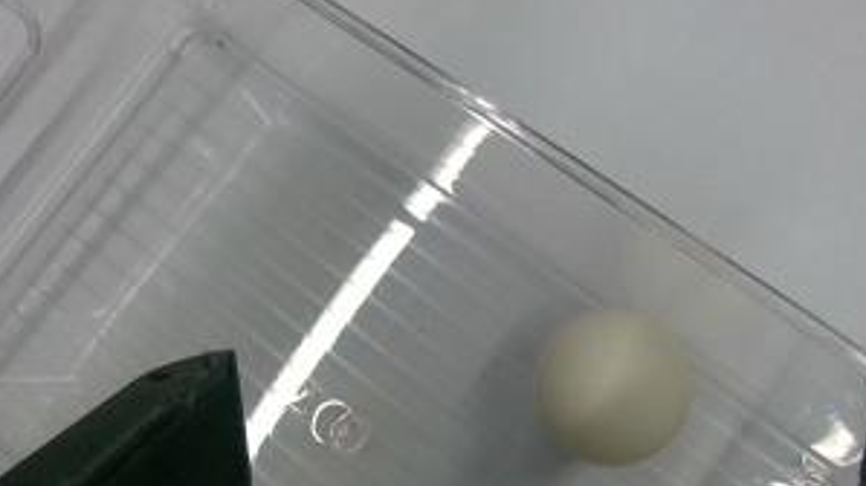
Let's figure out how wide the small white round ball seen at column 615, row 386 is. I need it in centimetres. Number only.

3.9

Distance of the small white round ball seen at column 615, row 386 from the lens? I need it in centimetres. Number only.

15.3

